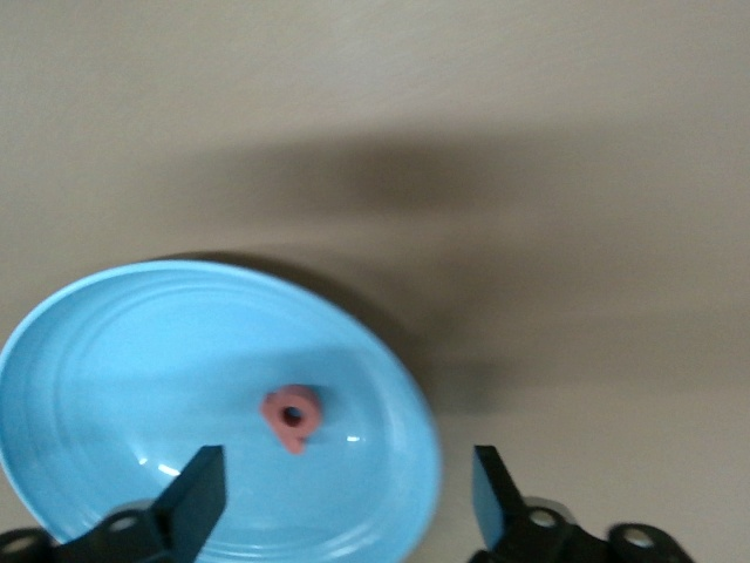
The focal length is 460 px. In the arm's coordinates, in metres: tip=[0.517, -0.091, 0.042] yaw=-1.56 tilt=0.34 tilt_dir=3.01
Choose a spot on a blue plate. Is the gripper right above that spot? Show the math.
Blue plate: pixel (147, 363)
Spot straight below the gripper: (359, 389)
Gap right in the picture ≈ -0.096 m
Gap up in the picture ≈ 0.010 m
Picture right, in the arm's axes = (cos(yaw), sin(yaw)) = (cos(-1.56), sin(-1.56)) = (0.011, -1.000)
Picture up, in the arm's axes = (-sin(yaw), cos(yaw)) = (1.000, 0.011)
Move = gap right · picture right + gap up · picture up = -0.096 · (0.011, -1.000) + 0.010 · (1.000, 0.011) = (0.009, 0.096) m
Goal = tip + move = (0.517, -0.091) + (0.009, 0.096) = (0.526, 0.005) m
Distance to move = √(0.009² + 0.096²) = 0.096 m
Lined up (within 0.02 m)? 0.096 ≥ 0.02, so no
